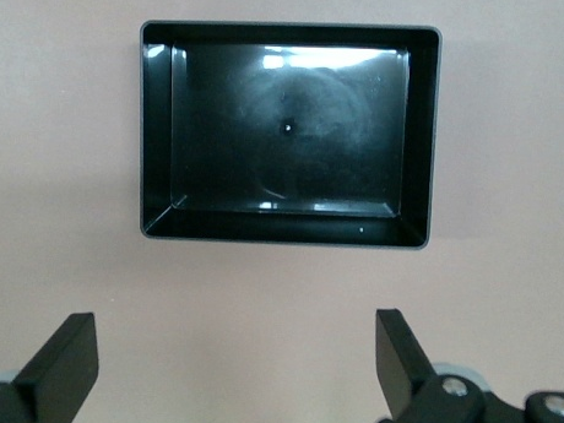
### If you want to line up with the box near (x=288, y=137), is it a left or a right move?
Right

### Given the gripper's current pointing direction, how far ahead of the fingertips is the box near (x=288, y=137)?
44.5 centimetres

